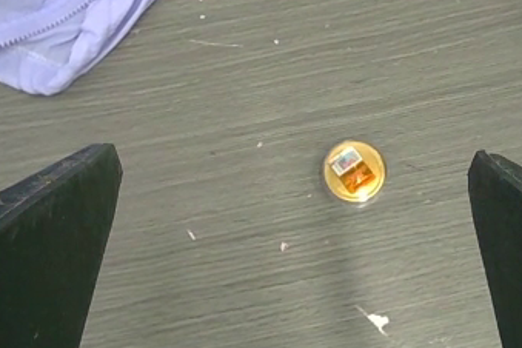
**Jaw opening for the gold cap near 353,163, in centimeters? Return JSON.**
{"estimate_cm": 3.7}

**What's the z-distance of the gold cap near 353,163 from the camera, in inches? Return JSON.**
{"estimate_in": 14.3}

